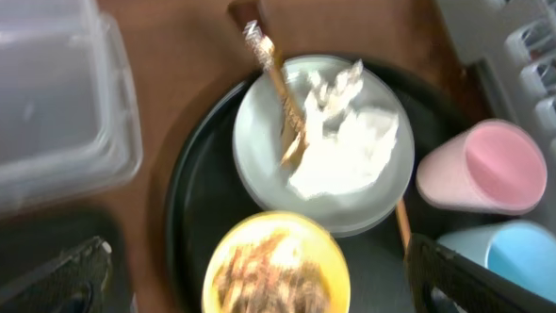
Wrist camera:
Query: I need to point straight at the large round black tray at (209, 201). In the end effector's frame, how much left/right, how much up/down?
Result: 4.9 centimeters left / 11.1 centimeters down.
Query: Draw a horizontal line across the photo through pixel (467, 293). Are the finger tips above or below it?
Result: Above.
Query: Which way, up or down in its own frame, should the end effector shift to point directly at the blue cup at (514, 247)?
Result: Down.
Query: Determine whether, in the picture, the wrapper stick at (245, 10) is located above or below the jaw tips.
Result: Above.
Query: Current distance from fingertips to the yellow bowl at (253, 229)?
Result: Roughly 17.4 centimeters.
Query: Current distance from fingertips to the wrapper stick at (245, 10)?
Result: Roughly 25.9 centimeters.
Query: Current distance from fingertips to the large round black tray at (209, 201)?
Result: Roughly 21.5 centimeters.
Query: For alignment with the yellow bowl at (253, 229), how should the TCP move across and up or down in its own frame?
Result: 0.4 centimeters left / 10.9 centimeters down.
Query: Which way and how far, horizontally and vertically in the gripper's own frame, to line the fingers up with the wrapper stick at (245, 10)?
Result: 1.3 centimeters left / 5.9 centimeters up.
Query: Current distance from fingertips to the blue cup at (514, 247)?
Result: Roughly 28.7 centimeters.
